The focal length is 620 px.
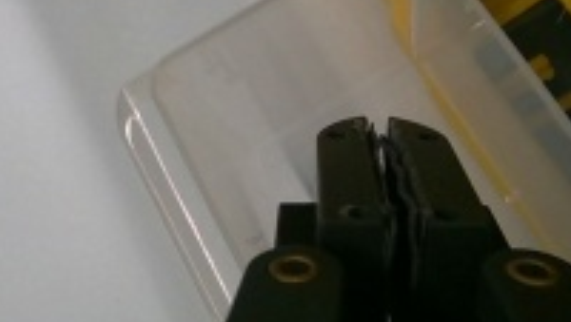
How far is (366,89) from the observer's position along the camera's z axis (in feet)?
0.76

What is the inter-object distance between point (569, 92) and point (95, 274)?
18.3 cm

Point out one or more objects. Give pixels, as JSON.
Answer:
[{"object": "clear plastic drawer", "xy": [309, 81]}]

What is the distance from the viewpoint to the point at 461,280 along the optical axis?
2.91 inches

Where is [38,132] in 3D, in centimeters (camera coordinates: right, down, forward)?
(-10.0, -1.2, 25.5)

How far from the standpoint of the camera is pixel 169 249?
234 mm

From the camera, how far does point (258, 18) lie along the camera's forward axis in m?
0.14

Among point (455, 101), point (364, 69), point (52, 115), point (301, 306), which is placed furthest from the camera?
point (52, 115)

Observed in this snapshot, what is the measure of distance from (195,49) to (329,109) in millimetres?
106

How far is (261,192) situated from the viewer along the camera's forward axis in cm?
23.2

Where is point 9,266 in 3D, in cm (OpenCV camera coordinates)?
(-10.5, 4.0, 24.5)

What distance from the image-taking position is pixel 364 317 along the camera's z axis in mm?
77

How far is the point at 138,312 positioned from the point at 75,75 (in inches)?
3.92

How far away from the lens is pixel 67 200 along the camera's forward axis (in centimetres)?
24.6

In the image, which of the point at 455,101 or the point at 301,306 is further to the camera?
the point at 455,101

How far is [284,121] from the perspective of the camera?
23.5cm

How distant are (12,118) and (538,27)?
0.680 ft
